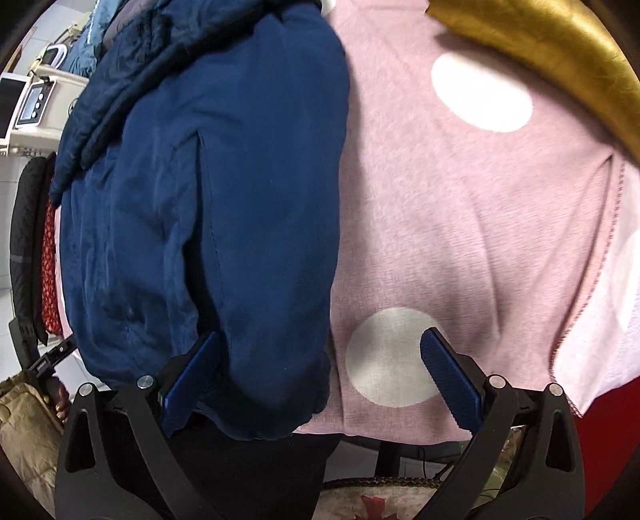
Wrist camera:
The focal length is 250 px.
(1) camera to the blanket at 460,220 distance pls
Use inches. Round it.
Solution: The camera is 5 inches from the blanket at 460,220.
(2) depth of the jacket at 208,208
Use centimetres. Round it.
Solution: I'd say 11 centimetres.
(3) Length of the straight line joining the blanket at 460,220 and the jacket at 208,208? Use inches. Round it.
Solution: ~6 inches
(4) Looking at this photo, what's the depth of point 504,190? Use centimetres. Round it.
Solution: It's roughly 12 centimetres from the lens.
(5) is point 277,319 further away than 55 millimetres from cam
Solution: yes
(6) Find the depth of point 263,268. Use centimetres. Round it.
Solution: Roughly 11 centimetres from the viewpoint.
